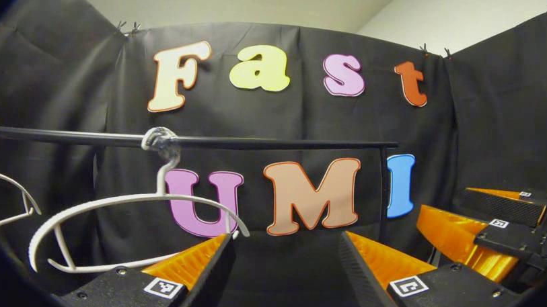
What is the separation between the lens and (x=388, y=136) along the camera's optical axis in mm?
735

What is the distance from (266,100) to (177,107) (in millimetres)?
316

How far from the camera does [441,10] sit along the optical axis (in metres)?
0.80

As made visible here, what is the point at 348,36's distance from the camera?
0.79 m

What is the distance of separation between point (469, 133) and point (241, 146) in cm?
107.1

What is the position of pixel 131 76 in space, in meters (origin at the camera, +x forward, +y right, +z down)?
(0.710, -0.610, -0.353)

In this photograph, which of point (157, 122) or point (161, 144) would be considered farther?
point (157, 122)

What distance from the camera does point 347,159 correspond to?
67.0 cm

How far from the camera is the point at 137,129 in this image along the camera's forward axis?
2.242 ft

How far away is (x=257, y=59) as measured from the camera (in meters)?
0.74

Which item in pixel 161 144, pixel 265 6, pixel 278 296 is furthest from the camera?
pixel 265 6

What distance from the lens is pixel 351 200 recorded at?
65.9cm

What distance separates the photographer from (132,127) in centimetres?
68.3

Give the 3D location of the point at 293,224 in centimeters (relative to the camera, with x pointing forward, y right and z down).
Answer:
(63.8, 5.8, 25.4)

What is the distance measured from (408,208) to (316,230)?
0.37 meters

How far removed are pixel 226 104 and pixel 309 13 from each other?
1.66m

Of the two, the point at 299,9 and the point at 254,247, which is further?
the point at 299,9
